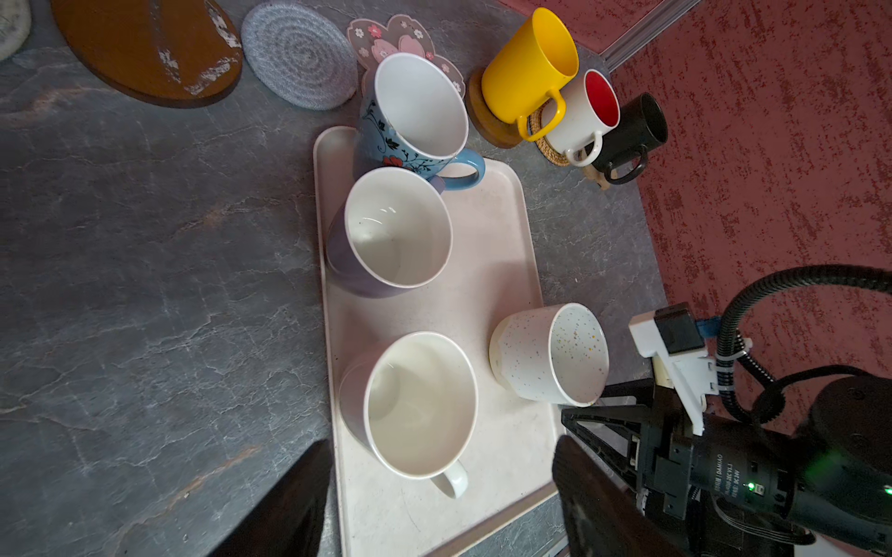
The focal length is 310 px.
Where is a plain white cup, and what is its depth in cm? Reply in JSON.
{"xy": [549, 362], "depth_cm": 28.5}
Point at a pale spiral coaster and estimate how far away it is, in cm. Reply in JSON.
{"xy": [298, 53], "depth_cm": 30.3}
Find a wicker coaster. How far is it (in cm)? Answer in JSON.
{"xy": [553, 155], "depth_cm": 49.9}
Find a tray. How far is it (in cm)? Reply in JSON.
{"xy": [401, 517], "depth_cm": 27.2}
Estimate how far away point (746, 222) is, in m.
0.56
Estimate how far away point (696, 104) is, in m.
0.61
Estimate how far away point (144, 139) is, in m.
0.23
